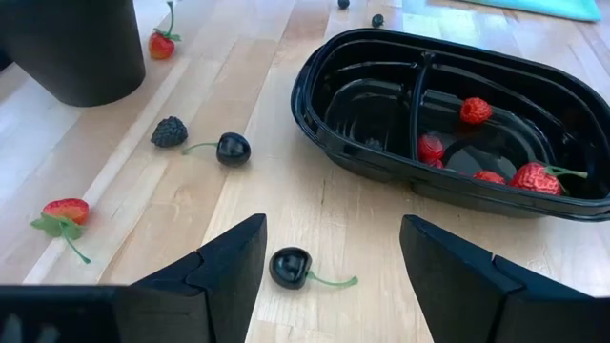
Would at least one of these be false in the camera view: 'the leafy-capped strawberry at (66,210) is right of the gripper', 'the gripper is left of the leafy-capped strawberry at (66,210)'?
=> yes
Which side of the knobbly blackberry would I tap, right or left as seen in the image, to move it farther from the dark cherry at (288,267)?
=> right
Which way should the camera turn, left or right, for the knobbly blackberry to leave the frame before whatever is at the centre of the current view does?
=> right
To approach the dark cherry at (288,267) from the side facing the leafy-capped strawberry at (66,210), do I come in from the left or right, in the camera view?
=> left
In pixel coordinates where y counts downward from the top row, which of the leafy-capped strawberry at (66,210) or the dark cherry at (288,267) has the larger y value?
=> the dark cherry
